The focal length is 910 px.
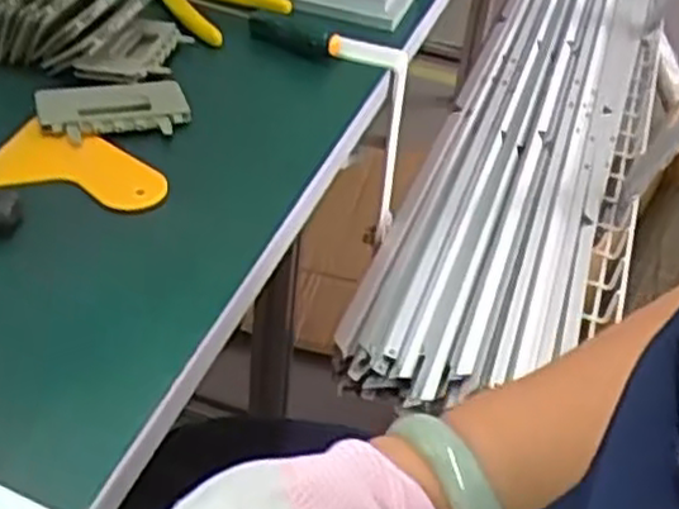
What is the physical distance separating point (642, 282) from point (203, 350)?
2.358 ft

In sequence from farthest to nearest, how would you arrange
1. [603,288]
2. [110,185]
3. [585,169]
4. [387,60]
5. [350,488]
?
[585,169] > [603,288] > [387,60] > [110,185] > [350,488]

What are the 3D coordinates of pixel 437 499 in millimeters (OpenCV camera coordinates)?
(32, 79, 295)

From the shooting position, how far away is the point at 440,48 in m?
1.808

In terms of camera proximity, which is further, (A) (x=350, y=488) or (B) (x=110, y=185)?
(B) (x=110, y=185)

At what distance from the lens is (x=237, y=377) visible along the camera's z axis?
3.700ft

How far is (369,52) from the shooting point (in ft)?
2.018

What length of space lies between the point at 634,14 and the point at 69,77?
778 millimetres

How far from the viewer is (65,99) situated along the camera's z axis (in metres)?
0.529

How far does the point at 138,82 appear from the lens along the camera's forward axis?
0.549m

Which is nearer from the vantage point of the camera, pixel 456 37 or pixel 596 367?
pixel 596 367

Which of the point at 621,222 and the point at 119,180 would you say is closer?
the point at 119,180

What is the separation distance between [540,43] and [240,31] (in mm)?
475

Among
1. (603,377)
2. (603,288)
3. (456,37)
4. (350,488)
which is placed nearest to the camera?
(350,488)

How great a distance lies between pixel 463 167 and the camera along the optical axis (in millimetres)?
826

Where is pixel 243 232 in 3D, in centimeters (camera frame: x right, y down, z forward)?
(-5.6, -1.3, 52.9)

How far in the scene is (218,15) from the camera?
618mm

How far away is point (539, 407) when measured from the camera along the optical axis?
1.027 ft

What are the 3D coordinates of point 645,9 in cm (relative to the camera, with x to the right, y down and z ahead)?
(37.3, -29.9, 112.3)

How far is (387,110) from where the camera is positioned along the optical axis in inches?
25.15

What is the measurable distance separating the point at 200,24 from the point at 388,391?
0.278m

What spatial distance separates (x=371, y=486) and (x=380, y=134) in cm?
42.0

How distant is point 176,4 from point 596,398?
0.440 meters
